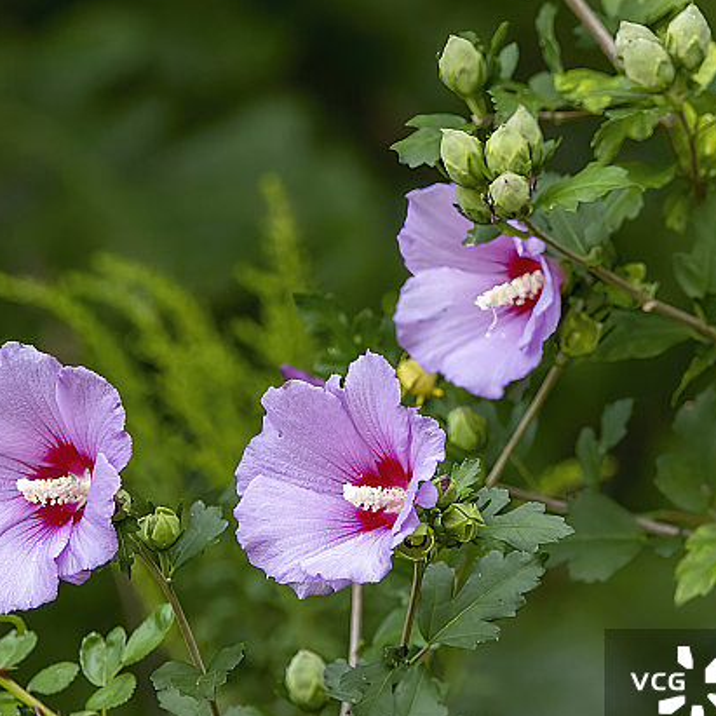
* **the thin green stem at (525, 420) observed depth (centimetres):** 74
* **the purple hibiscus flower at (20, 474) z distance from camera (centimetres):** 69
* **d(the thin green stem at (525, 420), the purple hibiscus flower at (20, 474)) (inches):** 7
